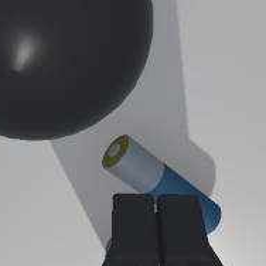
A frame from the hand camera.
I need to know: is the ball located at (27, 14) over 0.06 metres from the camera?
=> yep
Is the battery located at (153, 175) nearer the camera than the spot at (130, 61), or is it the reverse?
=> spot at (130, 61)
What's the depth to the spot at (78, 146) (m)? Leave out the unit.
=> 0.185
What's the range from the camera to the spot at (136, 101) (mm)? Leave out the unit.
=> 172
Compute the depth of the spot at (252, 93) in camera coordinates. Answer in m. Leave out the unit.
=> 0.174
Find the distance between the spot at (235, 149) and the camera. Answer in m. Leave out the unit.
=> 0.192
